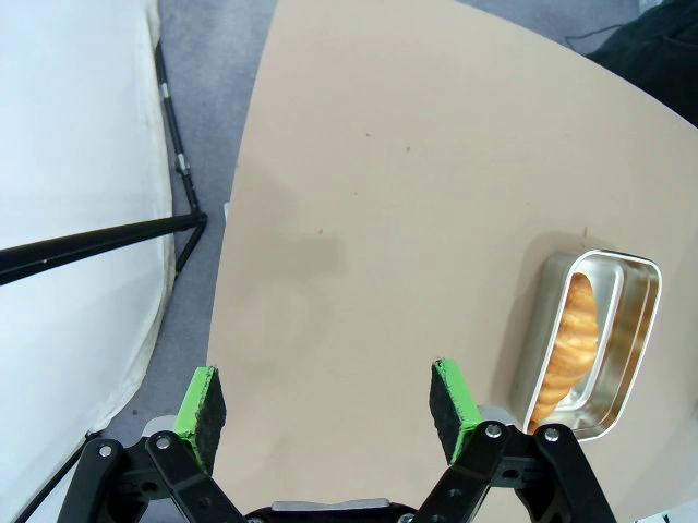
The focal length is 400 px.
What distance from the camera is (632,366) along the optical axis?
31.0 cm

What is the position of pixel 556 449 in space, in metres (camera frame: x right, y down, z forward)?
(0.053, 0.047, 0.084)

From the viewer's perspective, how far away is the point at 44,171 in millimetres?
584

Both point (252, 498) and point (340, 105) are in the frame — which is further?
point (252, 498)

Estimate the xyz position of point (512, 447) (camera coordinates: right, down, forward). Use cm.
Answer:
(4.4, 4.8, 9.2)

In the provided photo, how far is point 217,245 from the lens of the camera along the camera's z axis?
116.2cm

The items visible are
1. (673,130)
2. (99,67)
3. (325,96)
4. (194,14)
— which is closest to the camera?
(325,96)

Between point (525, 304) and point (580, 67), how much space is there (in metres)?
0.24

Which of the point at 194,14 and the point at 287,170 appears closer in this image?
the point at 287,170

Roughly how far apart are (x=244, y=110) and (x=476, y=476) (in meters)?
1.18

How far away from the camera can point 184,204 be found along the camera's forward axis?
1122mm

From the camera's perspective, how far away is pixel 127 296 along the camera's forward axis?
3.141ft

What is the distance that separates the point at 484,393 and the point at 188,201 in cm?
101.5

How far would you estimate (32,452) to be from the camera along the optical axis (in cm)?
75.4

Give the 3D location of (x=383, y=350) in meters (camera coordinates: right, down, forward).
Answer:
(0.030, 0.072, 0.337)

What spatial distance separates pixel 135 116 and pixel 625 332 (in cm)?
119.5

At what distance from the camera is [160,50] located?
1.02 m

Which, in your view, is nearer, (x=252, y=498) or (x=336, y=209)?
(x=336, y=209)

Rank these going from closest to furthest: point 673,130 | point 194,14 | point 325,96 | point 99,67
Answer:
point 325,96 → point 673,130 → point 99,67 → point 194,14

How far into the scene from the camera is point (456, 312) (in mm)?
335

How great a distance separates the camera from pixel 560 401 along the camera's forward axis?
1.085ft

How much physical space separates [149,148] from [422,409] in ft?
3.50

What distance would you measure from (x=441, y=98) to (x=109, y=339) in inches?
41.75
